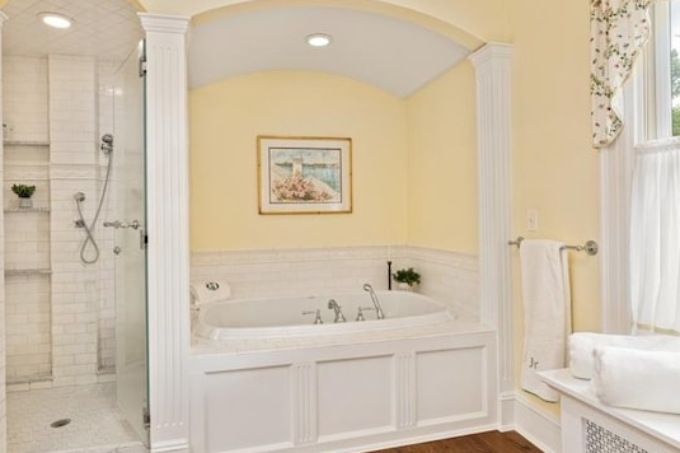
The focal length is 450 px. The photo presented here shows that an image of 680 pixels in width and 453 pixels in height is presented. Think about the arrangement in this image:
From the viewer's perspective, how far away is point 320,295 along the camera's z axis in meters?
3.66

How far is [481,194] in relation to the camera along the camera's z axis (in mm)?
2840

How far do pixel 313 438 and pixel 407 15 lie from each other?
2.40m

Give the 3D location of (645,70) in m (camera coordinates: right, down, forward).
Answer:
(1.30, -0.67, 1.99)

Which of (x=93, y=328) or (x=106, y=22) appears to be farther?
(x=93, y=328)

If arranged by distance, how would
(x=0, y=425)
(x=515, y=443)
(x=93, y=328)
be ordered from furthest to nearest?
(x=93, y=328) > (x=515, y=443) > (x=0, y=425)

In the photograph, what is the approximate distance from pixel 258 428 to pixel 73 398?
154 centimetres

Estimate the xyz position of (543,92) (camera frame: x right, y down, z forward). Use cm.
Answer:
(111, -73, 252)

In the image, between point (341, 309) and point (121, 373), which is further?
point (341, 309)

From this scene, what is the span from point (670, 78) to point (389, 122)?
2.29 m

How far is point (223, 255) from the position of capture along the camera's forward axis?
357cm

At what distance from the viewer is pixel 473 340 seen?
2687mm

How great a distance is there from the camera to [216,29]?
8.96ft

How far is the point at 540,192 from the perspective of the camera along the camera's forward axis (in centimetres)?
256

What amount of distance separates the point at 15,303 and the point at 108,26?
6.78 feet

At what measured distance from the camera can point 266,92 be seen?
3.68 m

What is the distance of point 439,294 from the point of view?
3487mm

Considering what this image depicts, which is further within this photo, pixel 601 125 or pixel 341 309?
pixel 341 309

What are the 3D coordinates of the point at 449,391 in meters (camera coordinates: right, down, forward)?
(0.63, 0.95, 2.64)

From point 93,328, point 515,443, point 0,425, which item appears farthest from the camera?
point 93,328

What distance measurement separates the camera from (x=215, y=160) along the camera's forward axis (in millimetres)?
3566

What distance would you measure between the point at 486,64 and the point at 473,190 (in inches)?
31.2

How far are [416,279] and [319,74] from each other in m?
1.89
